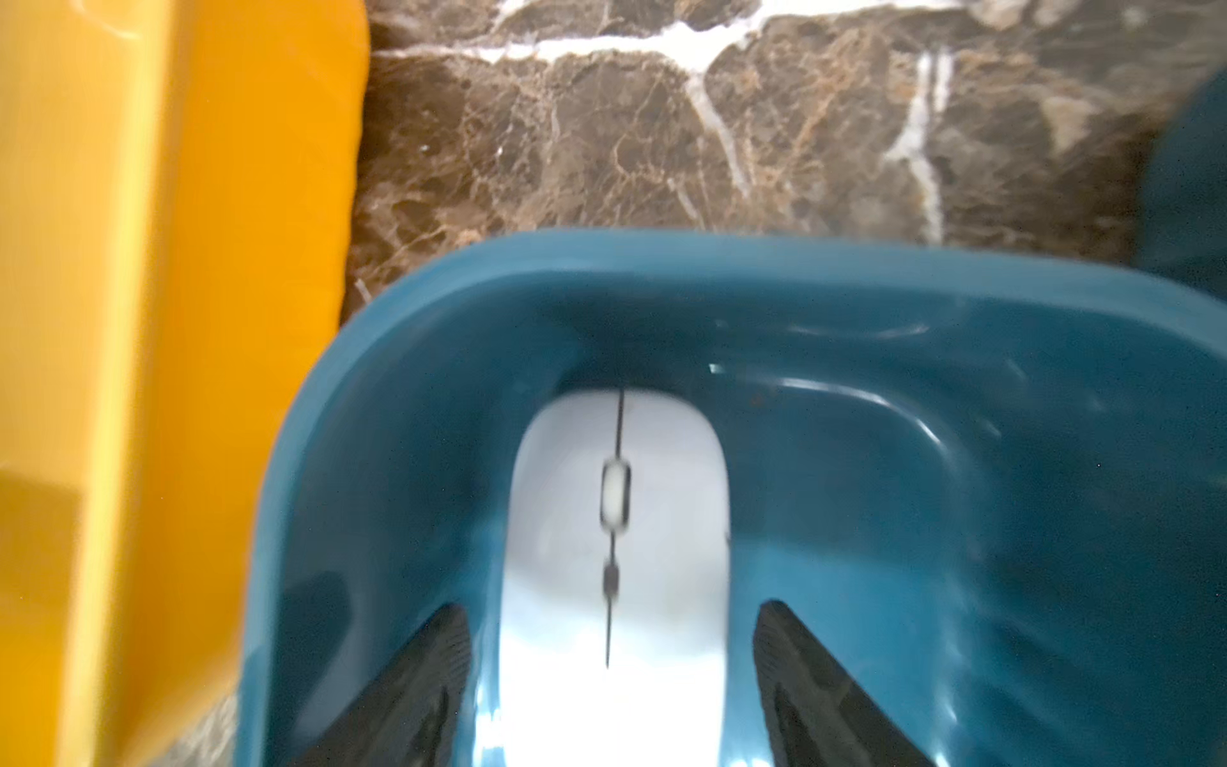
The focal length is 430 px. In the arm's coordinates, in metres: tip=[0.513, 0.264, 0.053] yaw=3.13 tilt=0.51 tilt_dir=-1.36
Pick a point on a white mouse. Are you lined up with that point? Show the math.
White mouse: pixel (636, 709)
Where the gripper would land: (614, 621)
Error right in the image: about 0.005 m
Error up in the image: about -0.018 m
Image right, in the arm's axes = (cos(yaw), sin(yaw)) = (cos(3.13), sin(3.13)) = (-1.000, 0.012)
Image up, in the arm's axes = (-sin(yaw), cos(yaw)) = (-0.012, -1.000)
Move = error right * image right + error up * image up = 0.005 * (-1.000, 0.012) + (-0.018) * (-0.012, -1.000) = (-0.005, 0.018) m
Goal = tip + move = (0.513, 0.264) + (-0.005, 0.018) = (0.508, 0.282) m
Length of the move = sqrt((-0.005)^2 + 0.018^2) = 0.019 m
Lined up (within 0.02 m)? 0.019 < 0.02, so yes
